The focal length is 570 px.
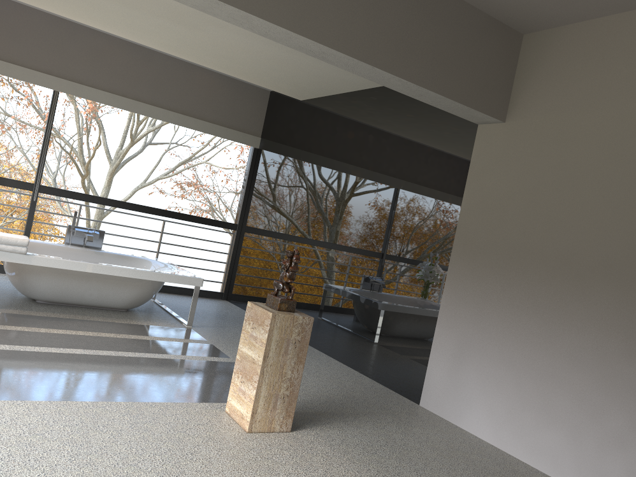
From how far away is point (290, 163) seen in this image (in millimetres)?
7062

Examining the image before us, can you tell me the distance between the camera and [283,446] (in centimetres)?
313

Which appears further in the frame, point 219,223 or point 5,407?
point 219,223

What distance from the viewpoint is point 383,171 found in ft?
17.9

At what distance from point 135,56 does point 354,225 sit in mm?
3534

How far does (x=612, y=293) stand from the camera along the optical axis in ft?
11.2

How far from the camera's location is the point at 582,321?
354cm

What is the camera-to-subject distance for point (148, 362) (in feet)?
13.8

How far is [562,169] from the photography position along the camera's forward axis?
384 cm

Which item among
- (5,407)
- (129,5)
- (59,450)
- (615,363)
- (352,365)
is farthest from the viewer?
(352,365)

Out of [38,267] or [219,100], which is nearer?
[38,267]

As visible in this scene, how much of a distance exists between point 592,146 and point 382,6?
164 cm

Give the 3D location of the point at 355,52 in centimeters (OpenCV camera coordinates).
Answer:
(23, -117, 353)

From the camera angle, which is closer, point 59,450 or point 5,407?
point 59,450

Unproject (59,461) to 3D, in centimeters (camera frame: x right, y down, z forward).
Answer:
(-112, 96, 245)

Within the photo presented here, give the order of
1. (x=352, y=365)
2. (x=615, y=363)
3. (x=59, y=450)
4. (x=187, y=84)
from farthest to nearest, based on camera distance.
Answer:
(x=187, y=84)
(x=352, y=365)
(x=615, y=363)
(x=59, y=450)

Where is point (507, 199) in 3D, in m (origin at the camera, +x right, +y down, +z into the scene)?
(1.40, -0.29, 4.18)

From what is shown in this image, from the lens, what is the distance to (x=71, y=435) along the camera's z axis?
107 inches

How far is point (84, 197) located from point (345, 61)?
4.42 meters

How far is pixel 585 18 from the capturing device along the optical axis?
3845 millimetres

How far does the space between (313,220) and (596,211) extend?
333 centimetres

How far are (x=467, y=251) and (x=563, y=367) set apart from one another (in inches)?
45.6

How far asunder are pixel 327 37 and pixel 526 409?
107 inches
